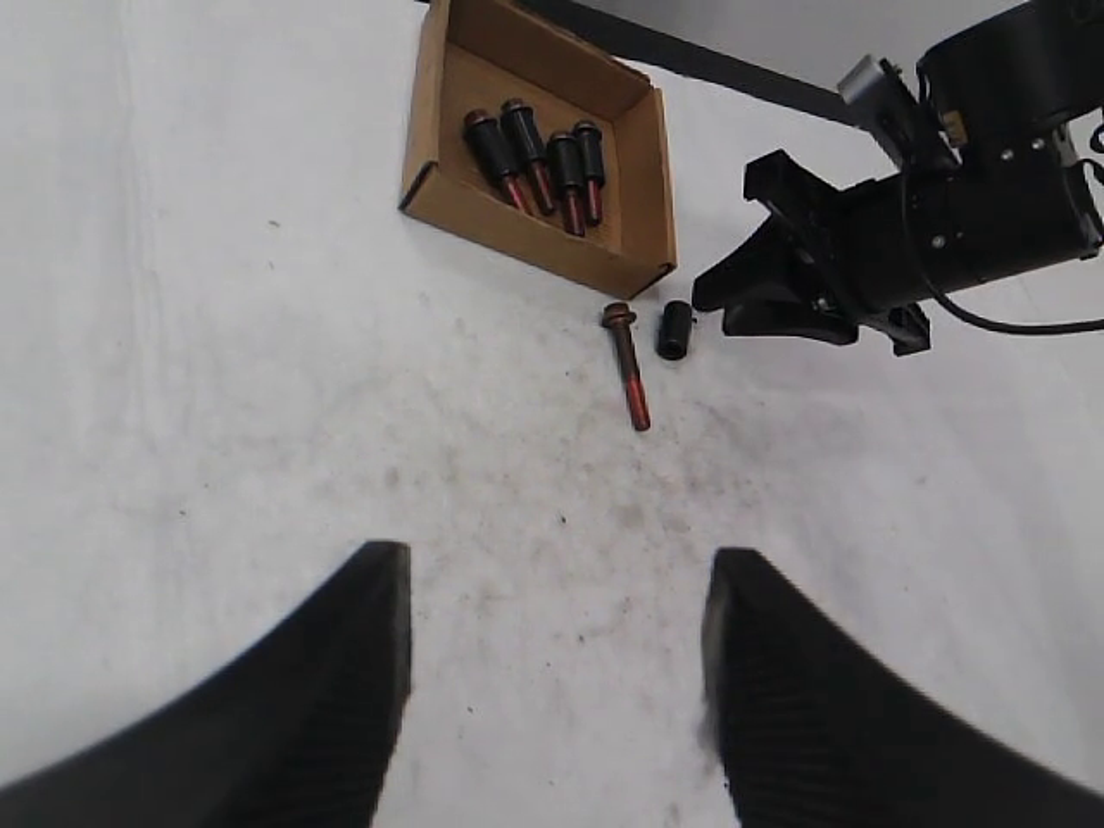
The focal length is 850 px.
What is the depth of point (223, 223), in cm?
38.3
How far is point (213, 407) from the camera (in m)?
0.341
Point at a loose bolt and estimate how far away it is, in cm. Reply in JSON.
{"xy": [628, 363], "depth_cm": 46.8}
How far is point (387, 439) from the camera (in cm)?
37.6
